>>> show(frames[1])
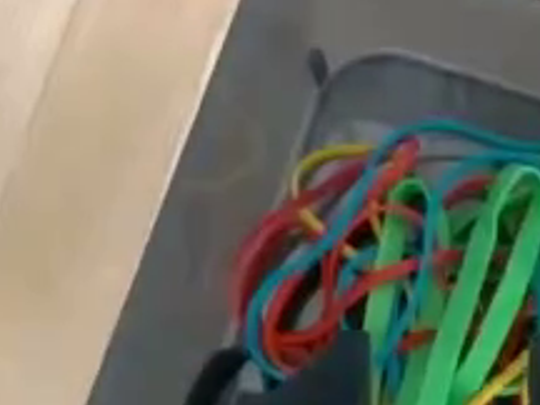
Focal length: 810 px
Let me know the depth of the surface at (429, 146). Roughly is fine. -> 24 centimeters
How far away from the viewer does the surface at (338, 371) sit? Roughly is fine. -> 9 centimeters
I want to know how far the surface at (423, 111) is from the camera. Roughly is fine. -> 25 centimeters
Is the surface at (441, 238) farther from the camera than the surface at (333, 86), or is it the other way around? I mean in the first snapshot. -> The surface at (333, 86)
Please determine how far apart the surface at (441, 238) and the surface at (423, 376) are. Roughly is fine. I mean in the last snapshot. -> 4 centimeters
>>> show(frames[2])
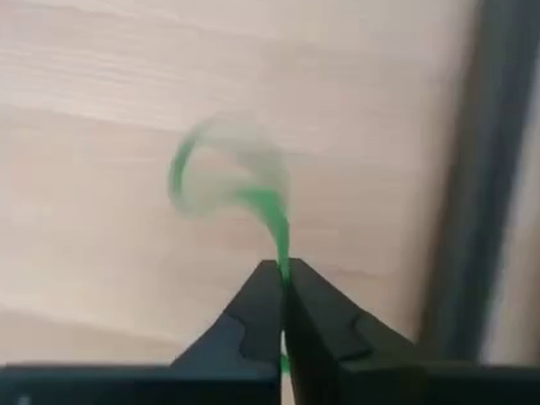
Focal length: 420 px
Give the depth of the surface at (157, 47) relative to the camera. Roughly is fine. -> 17 centimeters
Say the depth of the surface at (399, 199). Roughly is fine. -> 18 centimeters
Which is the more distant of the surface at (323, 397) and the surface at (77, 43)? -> The surface at (77, 43)
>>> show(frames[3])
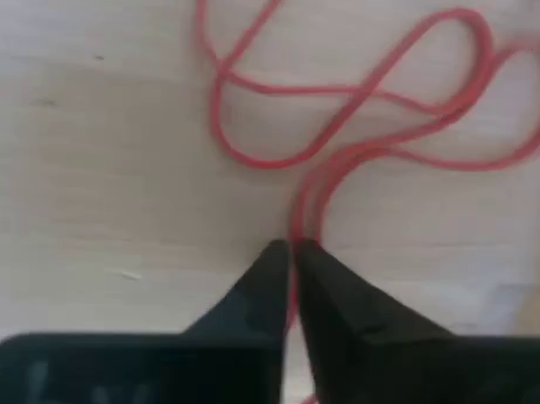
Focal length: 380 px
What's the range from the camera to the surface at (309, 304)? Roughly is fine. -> 9 centimeters
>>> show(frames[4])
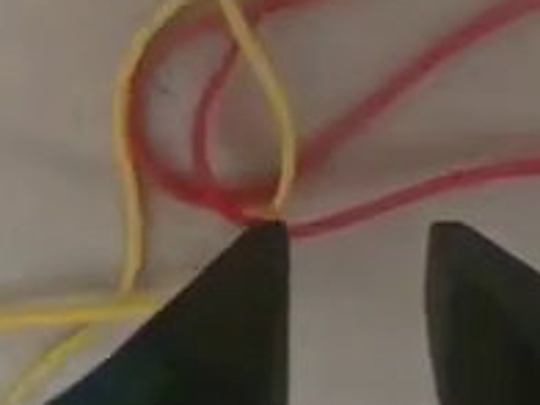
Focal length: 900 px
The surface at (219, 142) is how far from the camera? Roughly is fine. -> 13 centimeters
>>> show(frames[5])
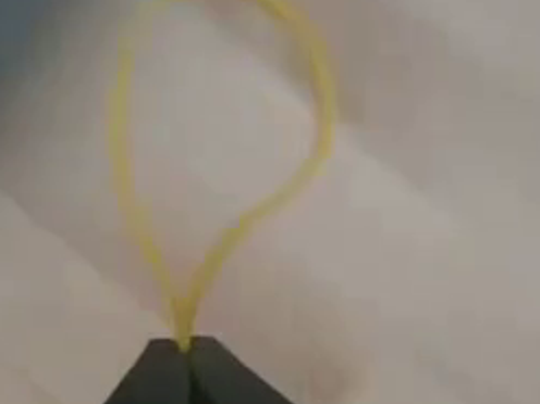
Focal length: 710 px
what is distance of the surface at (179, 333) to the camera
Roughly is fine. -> 24 centimeters
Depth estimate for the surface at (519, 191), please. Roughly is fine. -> 26 centimeters
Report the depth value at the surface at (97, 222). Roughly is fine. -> 24 centimeters
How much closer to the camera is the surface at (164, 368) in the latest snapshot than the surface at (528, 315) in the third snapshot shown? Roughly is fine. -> 4 centimeters
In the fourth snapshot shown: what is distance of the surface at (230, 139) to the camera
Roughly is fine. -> 13 centimeters
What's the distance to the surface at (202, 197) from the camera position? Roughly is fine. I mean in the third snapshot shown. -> 8 centimeters
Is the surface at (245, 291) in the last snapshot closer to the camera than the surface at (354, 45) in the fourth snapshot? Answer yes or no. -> No
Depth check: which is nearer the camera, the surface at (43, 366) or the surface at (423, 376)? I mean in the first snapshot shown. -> The surface at (423, 376)
